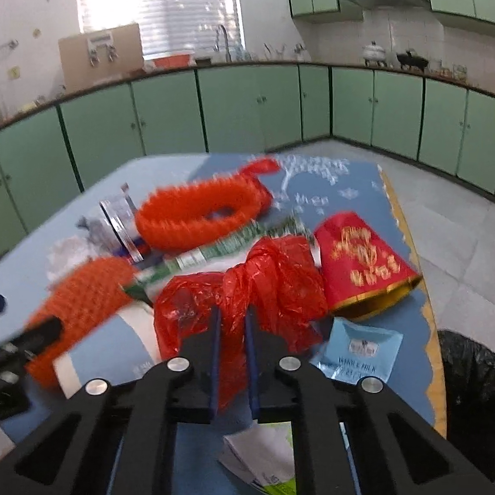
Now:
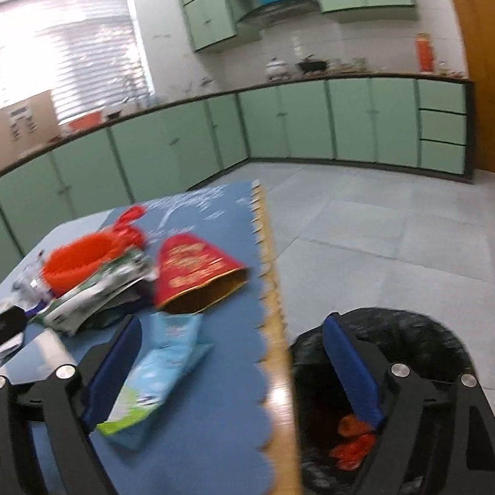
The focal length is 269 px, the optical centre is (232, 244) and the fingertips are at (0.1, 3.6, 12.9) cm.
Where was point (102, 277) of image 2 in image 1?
[250, 244]
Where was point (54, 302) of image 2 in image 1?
[163, 263]
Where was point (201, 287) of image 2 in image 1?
[385, 291]
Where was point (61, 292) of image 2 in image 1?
[164, 247]
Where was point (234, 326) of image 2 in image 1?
[406, 345]
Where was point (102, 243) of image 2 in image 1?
[234, 195]
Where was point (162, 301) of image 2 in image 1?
[340, 299]
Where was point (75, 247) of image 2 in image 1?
[194, 193]
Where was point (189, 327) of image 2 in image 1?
[383, 347]
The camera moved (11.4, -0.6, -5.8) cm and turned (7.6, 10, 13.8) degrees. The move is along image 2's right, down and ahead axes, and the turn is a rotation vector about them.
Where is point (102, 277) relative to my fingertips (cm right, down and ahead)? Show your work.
In image 1: (250, 244)
Lens distortion: too large to triangulate
Depth ≈ 24.9 cm
Right of the camera ≈ -13.2 cm
Down from the camera ≈ 3.3 cm
From the fingertips = (right, down, depth) − fingertips = (-13.2, 3.3, 24.9) − (0.1, 3.6, 12.9) = (-13.3, -0.3, 12.0) cm
If I closed now, would that point be between the fingertips? no
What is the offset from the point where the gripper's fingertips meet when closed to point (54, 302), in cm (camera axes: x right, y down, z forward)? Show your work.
In image 1: (163, 263)
Lens distortion: too large to triangulate
Depth ≈ 23.1 cm
Right of the camera ≈ -18.6 cm
Down from the camera ≈ 6.1 cm
From the fingertips = (right, down, depth) − fingertips = (-18.6, 6.1, 23.1) − (0.1, 3.6, 12.9) = (-18.7, 2.5, 10.2) cm
If I closed now, would that point be between the fingertips? no
